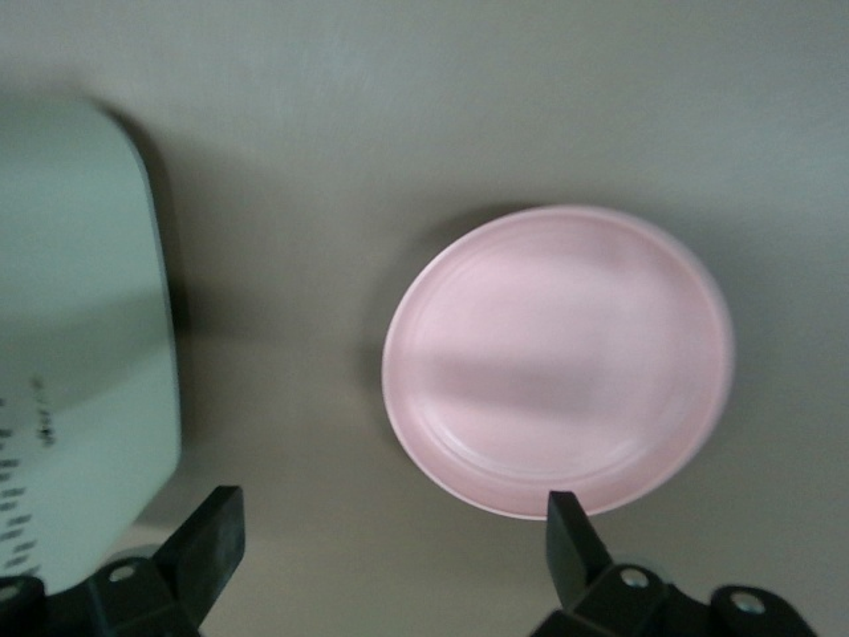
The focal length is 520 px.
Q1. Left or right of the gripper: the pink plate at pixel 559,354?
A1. right

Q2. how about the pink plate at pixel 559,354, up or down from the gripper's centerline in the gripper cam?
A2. up

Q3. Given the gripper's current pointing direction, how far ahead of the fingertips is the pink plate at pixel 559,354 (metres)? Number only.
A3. 0.155

